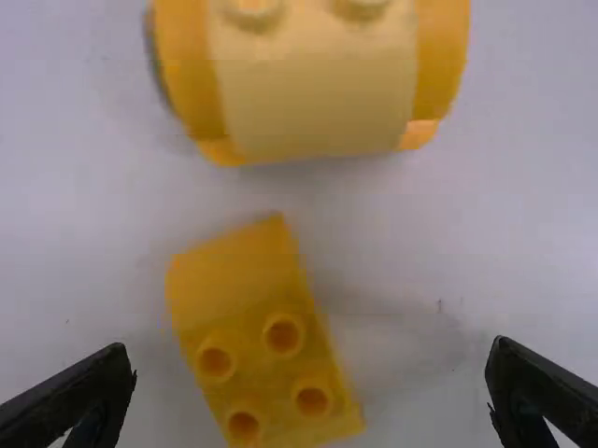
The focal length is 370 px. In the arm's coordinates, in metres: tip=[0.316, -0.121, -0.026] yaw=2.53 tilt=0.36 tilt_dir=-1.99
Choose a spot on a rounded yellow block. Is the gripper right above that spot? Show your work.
Rounded yellow block: at (177, 23)
Spot straight below the gripper: (308, 359)
Error right in the picture ≈ -0.020 m
Error up in the picture ≈ 0.072 m
Picture right, in the arm's axes = (cos(yaw), sin(yaw)) = (cos(2.53), sin(2.53)) = (-0.819, 0.574)
Picture up, in the arm's axes = (-sin(yaw), cos(yaw)) = (-0.574, -0.819)
Move = error right × picture right + error up × picture up = -0.020 × (-0.819, 0.574) + 0.072 × (-0.574, -0.819) = (-0.025, -0.070) m
Target = tip + move = (0.316, -0.121) + (-0.025, -0.070) = (0.291, -0.191) m
Length of the move = √((-0.025)² + (-0.070)²) = 0.074 m
Lined up (within 0.02 m)? 0.074 ≥ 0.02, so no
